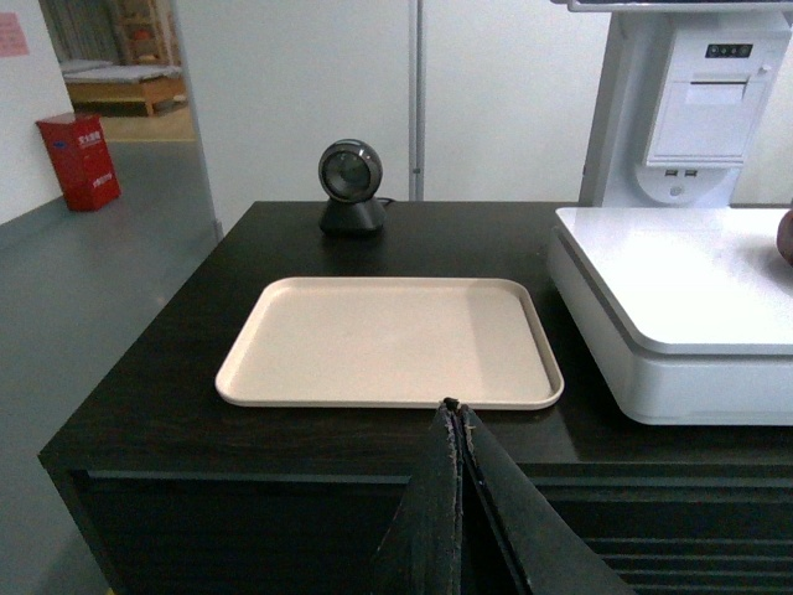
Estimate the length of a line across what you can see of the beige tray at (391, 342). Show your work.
Real size ≈ 30.0 cm
Edges: (236, 341), (548, 344)
Size in the image = sqrt((548 - 236)^2 + (344 - 341)^2) = 312 px
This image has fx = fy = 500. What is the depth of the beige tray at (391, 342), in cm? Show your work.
Distance = focal length * real size / size in the image = 500 * 30.0 / 312 = 48.1 cm
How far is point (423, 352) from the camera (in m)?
0.48
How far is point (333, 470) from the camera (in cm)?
37.4
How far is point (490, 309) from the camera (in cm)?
55.0
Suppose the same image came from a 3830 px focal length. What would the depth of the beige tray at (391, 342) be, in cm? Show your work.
Distance = focal length * real size / size in the image = 3830 * 30.0 / 312 = 368.3 cm
